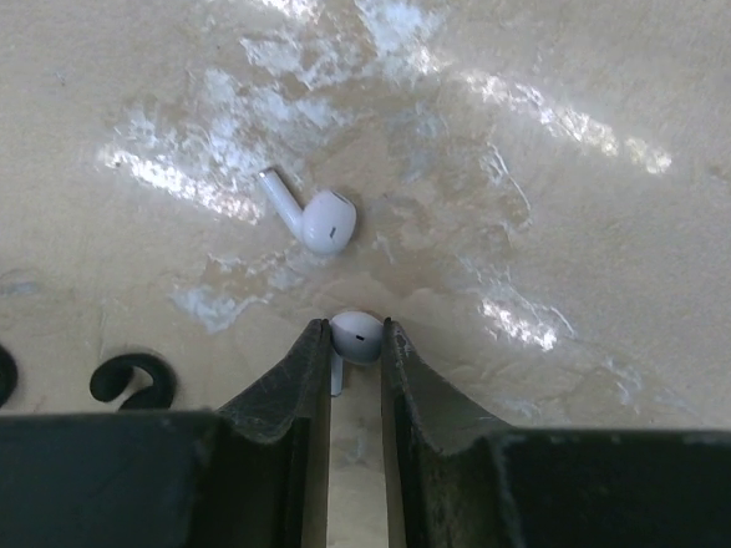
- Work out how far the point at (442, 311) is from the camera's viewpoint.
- 5.9 in
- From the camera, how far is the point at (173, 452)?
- 1.3 in
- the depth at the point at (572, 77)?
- 5.0 in
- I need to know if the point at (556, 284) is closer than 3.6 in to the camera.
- no
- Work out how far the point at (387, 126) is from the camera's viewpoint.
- 5.3 in
